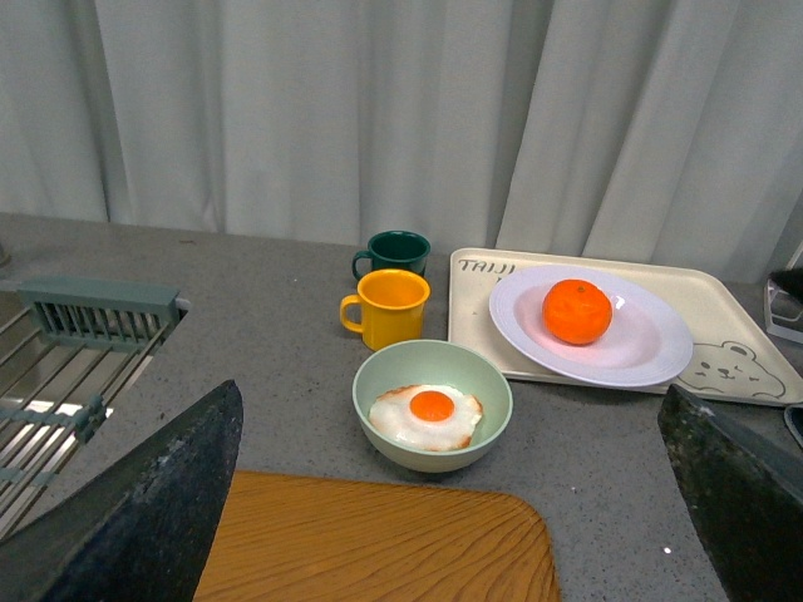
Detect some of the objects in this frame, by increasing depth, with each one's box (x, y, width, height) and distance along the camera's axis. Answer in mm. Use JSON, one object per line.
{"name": "brown wooden board", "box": [194, 472, 366, 130], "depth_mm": 352}
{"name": "fried egg", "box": [369, 385, 114, 67], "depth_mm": 438}
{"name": "green bowl", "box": [353, 340, 160, 133], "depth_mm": 477}
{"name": "orange fruit", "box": [542, 280, 70, 65], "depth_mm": 542}
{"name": "yellow mug", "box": [340, 268, 90, 83], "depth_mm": 562}
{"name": "beige tray", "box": [448, 248, 355, 157], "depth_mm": 571}
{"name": "light purple plate", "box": [489, 265, 205, 124], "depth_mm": 584}
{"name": "gray dish rack", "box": [0, 277, 183, 261], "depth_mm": 631}
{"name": "dark green mug", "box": [351, 231, 79, 50], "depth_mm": 640}

